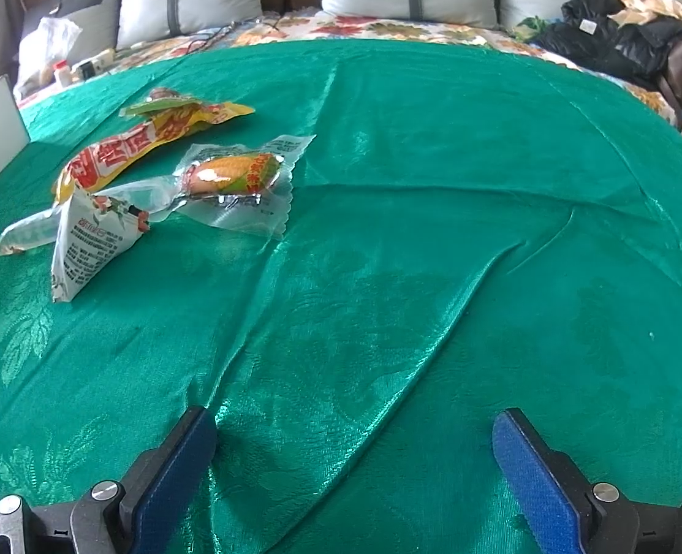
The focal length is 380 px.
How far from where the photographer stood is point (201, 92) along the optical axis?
0.327 metres

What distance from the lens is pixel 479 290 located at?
14.6 centimetres

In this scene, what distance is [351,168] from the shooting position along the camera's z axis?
208 mm

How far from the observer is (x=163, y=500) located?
0.068 m

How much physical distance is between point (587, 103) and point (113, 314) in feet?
1.506

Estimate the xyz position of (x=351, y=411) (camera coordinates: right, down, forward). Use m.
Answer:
(0.003, 0.043, 0.115)

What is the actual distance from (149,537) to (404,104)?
301mm

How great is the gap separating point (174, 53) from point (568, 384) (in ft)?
3.515

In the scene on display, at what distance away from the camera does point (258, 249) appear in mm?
167

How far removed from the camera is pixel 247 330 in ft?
0.453

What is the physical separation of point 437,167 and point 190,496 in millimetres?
200

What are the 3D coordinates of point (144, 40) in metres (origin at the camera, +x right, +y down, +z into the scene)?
(-0.682, -0.841, 0.999)

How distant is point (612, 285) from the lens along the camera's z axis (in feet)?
0.479

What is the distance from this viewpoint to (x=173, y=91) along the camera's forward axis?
264 mm

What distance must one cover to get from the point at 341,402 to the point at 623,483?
4.16 inches

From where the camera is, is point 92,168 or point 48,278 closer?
point 48,278

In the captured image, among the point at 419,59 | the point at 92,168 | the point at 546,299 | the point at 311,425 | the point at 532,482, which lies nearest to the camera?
the point at 532,482

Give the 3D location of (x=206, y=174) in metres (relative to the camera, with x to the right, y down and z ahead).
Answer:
(-0.069, -0.053, 0.181)

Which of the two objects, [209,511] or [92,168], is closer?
[209,511]

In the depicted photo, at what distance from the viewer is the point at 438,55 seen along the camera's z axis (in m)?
0.393

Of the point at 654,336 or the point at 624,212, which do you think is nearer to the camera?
the point at 654,336

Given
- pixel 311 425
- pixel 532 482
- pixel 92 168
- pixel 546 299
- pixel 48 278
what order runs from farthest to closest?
pixel 92 168 > pixel 48 278 > pixel 546 299 > pixel 311 425 > pixel 532 482

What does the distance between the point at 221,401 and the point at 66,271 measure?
10.7 centimetres
